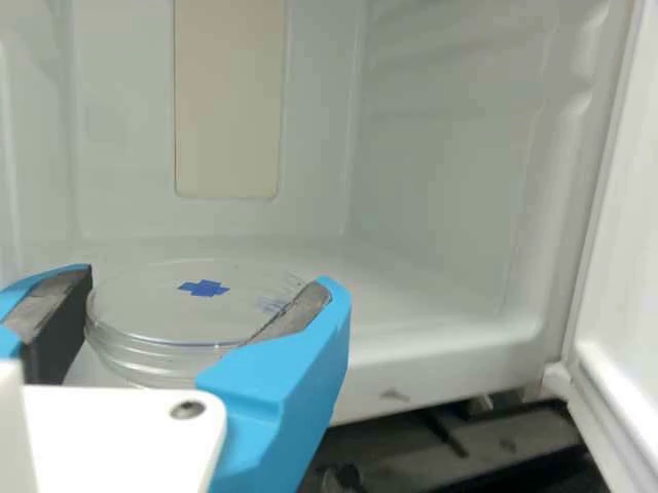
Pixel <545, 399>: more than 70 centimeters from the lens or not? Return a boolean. False
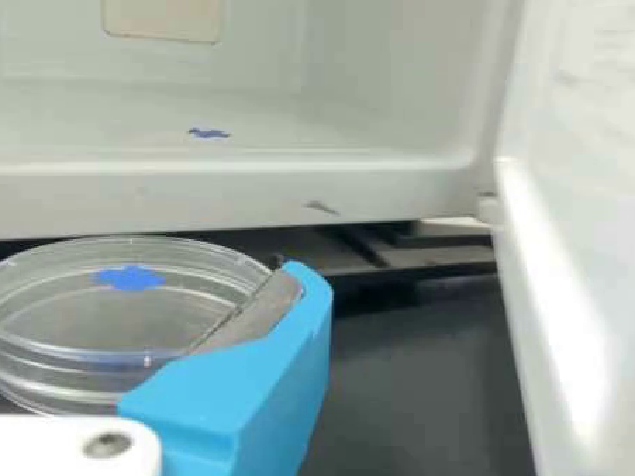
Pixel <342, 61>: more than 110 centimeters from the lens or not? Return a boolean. False
